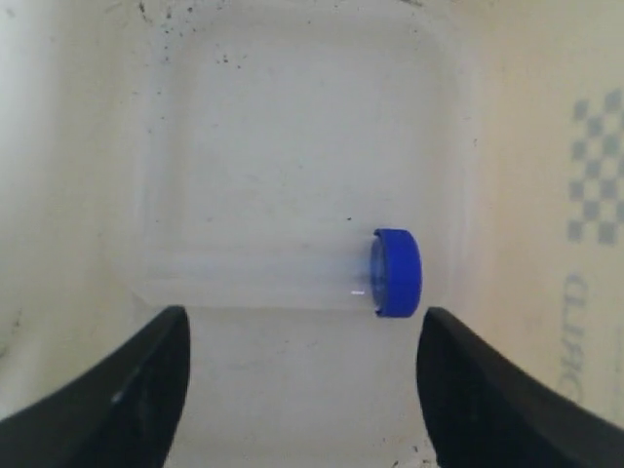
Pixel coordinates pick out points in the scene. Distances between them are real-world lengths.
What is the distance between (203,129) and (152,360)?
12.0cm

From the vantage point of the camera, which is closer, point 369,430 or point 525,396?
point 525,396

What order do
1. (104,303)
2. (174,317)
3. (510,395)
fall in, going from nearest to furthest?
(510,395), (174,317), (104,303)

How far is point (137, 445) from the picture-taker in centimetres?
8.4

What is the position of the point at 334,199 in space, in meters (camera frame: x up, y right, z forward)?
(0.006, 0.010, 0.198)

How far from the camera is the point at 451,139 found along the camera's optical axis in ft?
0.669

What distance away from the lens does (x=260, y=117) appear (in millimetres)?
195

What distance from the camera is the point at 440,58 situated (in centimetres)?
20.3

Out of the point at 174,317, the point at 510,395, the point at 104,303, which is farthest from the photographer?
the point at 104,303

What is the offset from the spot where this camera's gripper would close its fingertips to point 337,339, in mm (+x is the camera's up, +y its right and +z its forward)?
(-20, 12, 78)

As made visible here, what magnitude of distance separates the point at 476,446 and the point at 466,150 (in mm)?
141

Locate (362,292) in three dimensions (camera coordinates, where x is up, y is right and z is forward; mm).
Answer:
(-33, 21, 199)

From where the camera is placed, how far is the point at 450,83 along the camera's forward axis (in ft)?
0.669

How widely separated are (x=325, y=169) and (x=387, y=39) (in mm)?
60

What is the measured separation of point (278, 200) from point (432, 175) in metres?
0.066

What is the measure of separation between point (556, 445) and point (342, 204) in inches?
5.50

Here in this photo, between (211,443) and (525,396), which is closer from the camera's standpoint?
(525,396)

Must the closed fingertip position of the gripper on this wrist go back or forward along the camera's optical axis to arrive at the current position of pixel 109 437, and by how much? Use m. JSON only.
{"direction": "back", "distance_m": 0.049}

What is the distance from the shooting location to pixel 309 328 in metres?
0.197

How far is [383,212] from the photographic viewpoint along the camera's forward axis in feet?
0.658

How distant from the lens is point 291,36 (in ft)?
0.644

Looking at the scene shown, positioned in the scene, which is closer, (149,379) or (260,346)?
(149,379)

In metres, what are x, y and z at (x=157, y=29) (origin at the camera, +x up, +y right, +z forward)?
(0.072, -0.060, 0.190)

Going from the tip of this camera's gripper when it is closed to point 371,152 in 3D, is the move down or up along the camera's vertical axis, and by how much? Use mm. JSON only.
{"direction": "up", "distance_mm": 58}

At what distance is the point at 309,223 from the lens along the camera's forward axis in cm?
19.7

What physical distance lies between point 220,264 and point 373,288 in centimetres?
6.3

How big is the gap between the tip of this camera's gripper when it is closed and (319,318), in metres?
0.078
